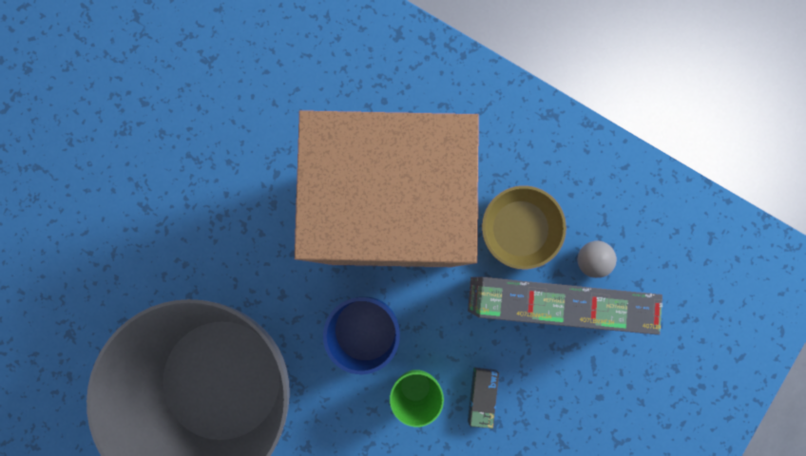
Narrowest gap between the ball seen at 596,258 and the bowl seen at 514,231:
0.8 inches
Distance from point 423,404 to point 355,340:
3.9 inches
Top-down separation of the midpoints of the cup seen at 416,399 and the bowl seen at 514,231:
8.1 inches
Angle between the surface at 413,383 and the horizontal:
0 degrees
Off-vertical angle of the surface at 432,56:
90 degrees
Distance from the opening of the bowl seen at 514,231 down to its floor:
0.9 inches
